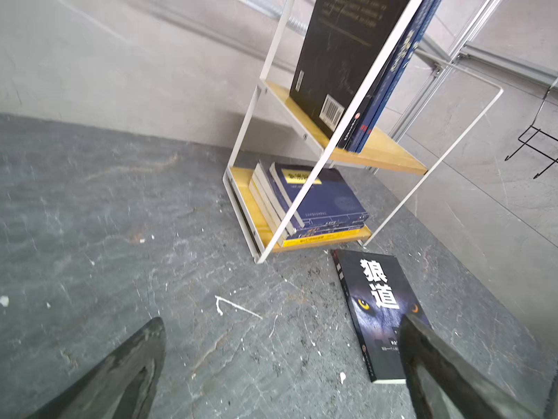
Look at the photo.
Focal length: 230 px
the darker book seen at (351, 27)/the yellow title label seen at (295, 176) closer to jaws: The darker book
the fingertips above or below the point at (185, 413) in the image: Above
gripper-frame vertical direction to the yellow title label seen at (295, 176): Down
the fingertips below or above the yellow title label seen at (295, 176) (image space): Below
